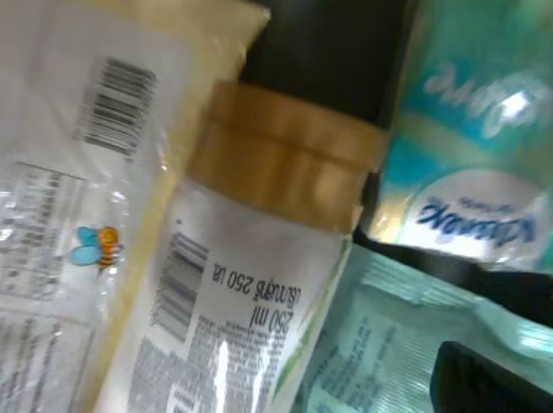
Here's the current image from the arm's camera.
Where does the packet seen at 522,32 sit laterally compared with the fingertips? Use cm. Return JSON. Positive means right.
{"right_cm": 7.5}
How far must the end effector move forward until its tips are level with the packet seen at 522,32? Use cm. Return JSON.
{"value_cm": 4.9}
